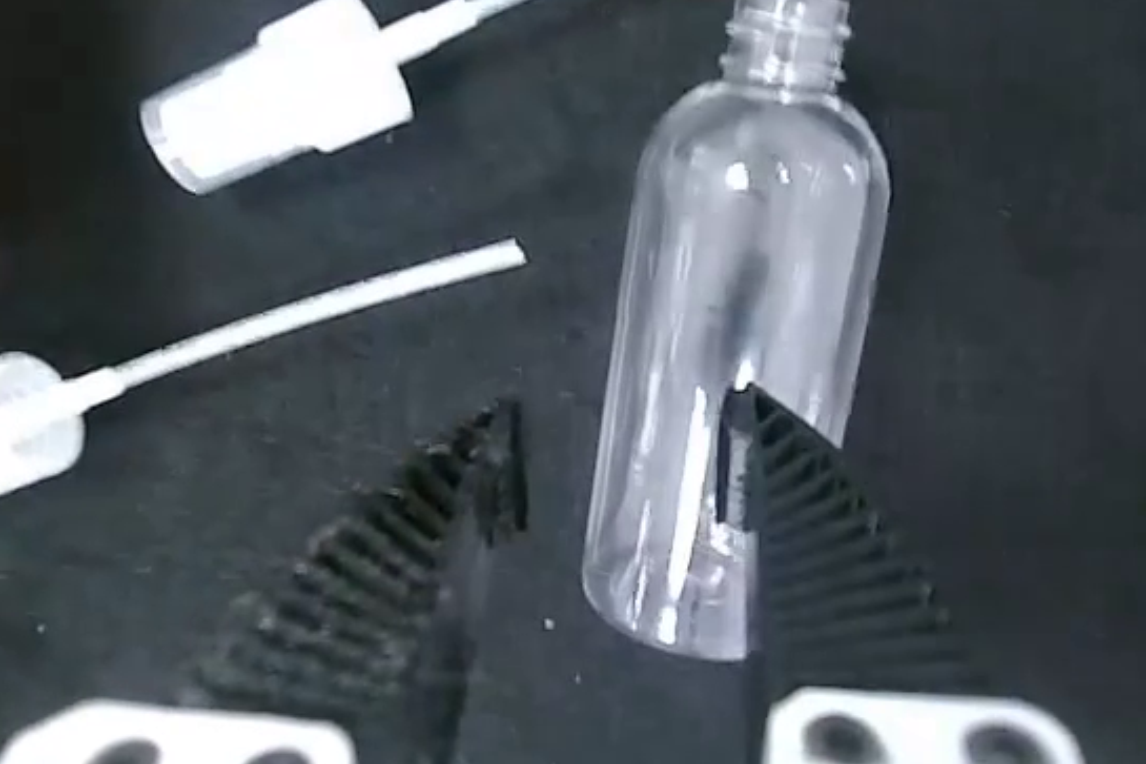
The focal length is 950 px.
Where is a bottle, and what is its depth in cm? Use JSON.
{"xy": [760, 209], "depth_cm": 15.1}
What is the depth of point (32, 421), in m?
0.177
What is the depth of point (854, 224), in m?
0.152
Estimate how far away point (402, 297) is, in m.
0.187
